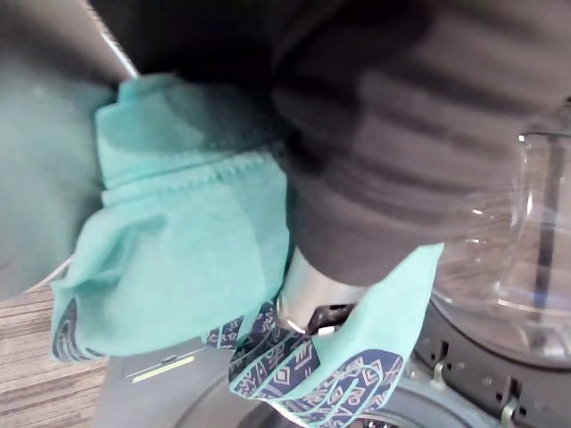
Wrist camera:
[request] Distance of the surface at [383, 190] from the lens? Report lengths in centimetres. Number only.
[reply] 6.2
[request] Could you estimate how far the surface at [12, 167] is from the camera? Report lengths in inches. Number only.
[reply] 2.5
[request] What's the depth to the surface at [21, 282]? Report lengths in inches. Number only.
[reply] 3.1
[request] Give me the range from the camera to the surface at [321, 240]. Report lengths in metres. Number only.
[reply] 0.075
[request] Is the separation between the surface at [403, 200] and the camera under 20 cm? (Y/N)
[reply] Y
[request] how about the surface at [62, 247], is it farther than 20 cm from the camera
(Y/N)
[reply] N
